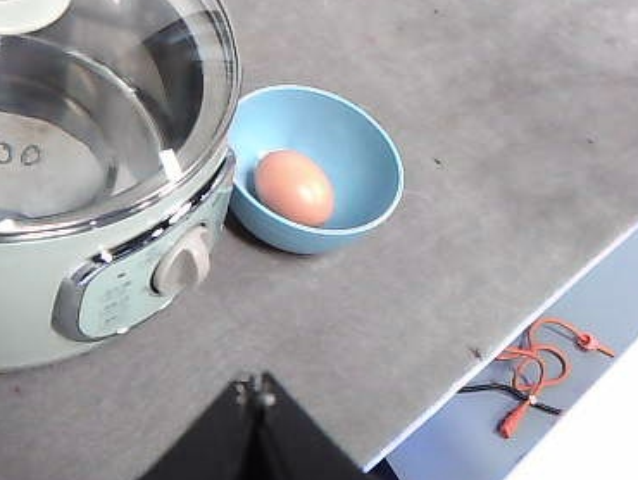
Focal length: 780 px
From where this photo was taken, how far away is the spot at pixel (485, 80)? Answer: 666 millimeters
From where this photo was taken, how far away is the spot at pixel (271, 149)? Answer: 534 millimeters
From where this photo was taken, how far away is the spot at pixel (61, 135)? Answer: 424 millimeters
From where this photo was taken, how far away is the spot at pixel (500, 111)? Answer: 649 millimeters
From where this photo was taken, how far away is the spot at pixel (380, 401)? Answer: 459 millimeters
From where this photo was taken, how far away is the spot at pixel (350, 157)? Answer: 535 millimeters
